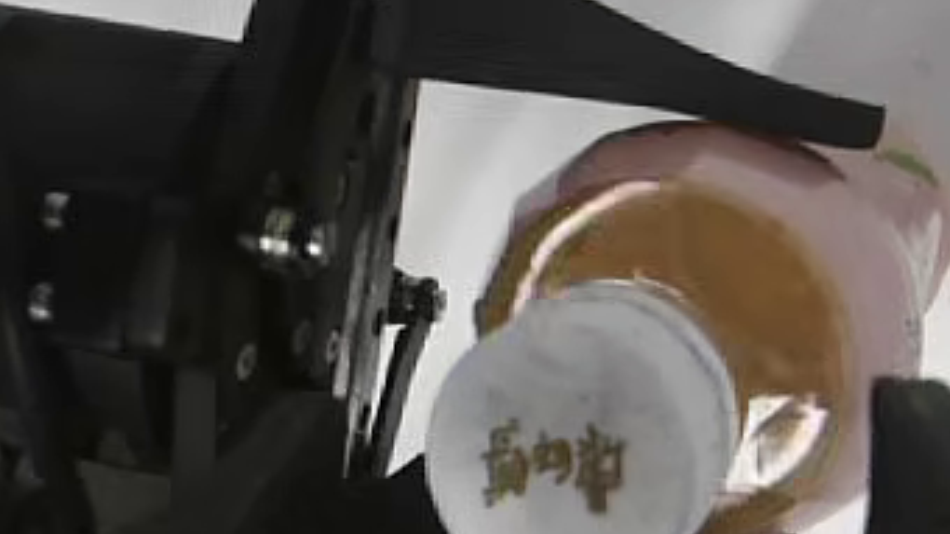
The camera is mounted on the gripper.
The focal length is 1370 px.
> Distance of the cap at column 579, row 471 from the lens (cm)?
About 13.6 cm.
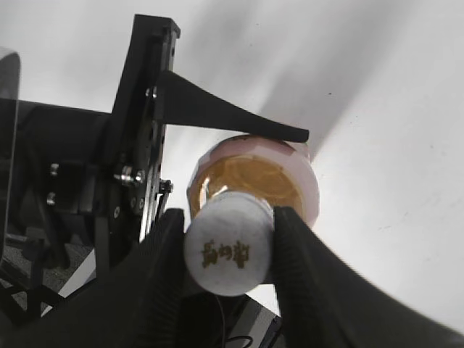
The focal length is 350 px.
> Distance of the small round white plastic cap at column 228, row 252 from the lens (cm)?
About 11.0 cm.
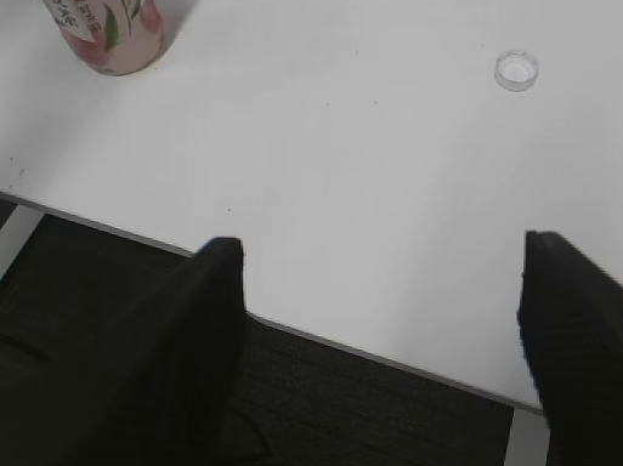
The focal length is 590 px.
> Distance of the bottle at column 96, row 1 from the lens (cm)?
About 37.3 cm.
